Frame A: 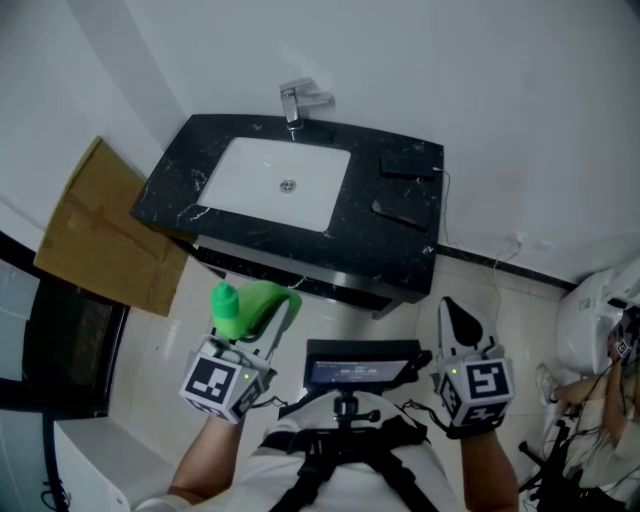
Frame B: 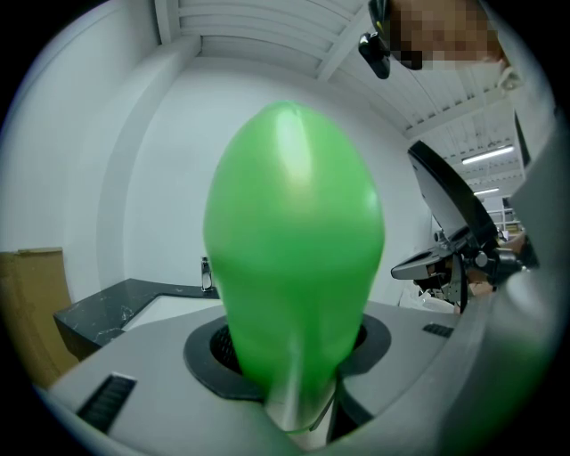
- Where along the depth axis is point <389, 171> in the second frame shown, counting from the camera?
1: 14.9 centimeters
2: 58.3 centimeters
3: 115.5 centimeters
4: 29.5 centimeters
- 3
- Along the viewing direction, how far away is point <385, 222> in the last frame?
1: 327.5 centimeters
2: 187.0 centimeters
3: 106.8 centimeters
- 3
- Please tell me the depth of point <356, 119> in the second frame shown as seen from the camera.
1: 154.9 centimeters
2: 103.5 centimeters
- 2
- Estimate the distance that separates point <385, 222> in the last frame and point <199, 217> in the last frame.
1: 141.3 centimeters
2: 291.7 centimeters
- 1
